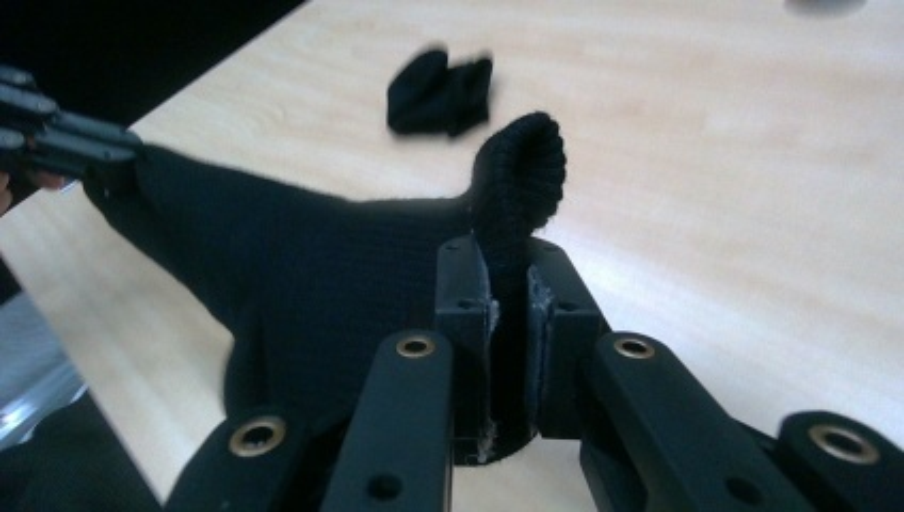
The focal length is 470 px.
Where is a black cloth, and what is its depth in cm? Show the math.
Position in the image: (438, 92)
Opposite edges: (389, 90), (487, 94)
Span in the image = sqrt((487 - 389)^2 + (94 - 90)^2) = 98 px
Real span ≈ 7.5 cm
Depth = focal length * real span / span in the image = 470 * 7.5 / 98 = 36.0 cm
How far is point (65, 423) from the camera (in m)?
0.265
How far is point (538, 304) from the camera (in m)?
0.083
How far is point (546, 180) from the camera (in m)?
0.128
